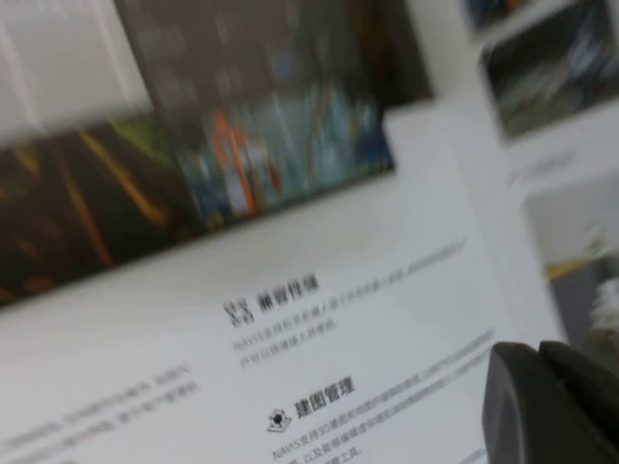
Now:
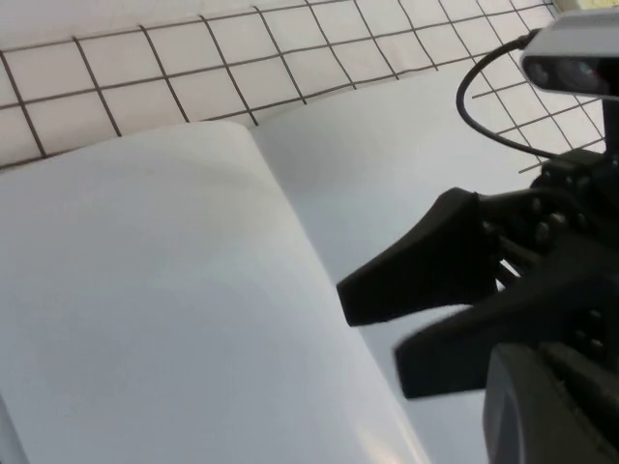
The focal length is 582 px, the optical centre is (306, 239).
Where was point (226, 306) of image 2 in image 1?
[261, 231]
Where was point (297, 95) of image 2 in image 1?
out of view
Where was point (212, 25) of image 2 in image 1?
out of view
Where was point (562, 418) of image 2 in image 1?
on the gripper
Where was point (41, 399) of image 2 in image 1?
out of view
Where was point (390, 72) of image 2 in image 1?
out of view
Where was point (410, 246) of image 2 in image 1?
moved
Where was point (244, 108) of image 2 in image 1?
out of view
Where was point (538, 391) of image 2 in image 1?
on the gripper
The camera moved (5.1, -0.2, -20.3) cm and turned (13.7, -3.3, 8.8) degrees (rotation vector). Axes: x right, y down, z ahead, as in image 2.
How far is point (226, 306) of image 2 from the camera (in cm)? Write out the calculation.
Match in image 1: (261, 231)
Lens distortion: small
Without the rotation = (261, 231) rotated by (-13.7, 3.3, -8.8) degrees = (304, 376)
Shift in x = 304 - 226 = 78 px
Pixels from centre = 304 - 306 = -2 px
Depth = (focal length * move right - pixels from centre * move ahead) / shift = (582 * 5.1 - (-2) * (-20.3)) / 78 = (2968.2 - 40.6) / 78 = 2927.6 / 78 = 37.5 cm
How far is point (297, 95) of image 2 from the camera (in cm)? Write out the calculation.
Match in image 1: out of view, so can't triangulate
Depth by eye: about 48.6 cm
